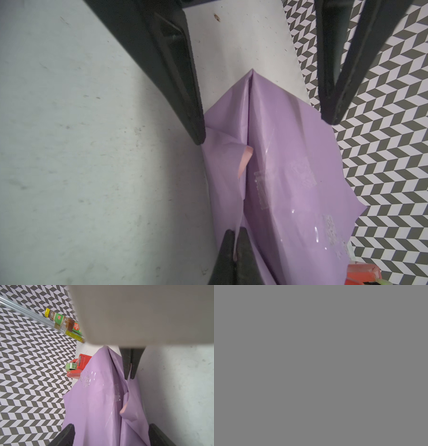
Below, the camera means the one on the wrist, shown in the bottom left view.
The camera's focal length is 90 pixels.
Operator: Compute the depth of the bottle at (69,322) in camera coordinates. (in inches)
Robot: About 16.9 in.
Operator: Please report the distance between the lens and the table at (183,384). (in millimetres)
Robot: Around 113 mm.
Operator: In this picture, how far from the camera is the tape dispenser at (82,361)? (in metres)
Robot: That's 0.302 m.
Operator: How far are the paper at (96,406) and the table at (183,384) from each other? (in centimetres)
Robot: 11.0 cm
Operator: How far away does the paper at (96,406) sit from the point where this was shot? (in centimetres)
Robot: 11.4 cm from the camera.
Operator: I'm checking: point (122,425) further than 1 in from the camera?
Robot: Yes
